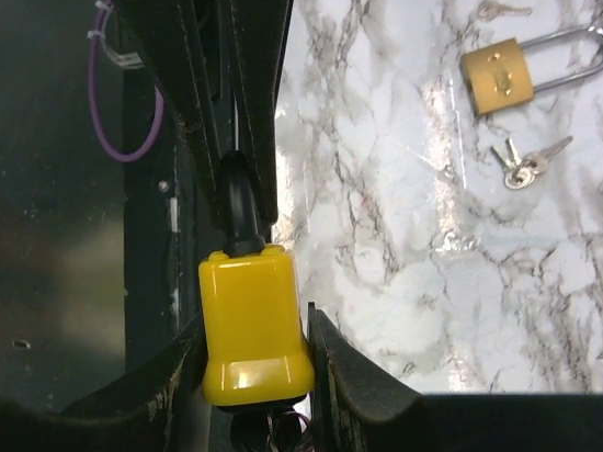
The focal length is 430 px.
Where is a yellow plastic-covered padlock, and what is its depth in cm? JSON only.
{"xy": [259, 363], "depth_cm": 9.9}
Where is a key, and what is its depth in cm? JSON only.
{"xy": [486, 12], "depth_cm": 38.3}
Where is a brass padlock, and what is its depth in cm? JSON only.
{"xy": [495, 69], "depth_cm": 36.4}
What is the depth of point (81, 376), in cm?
45.9
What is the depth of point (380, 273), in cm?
39.1
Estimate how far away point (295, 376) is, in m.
0.098
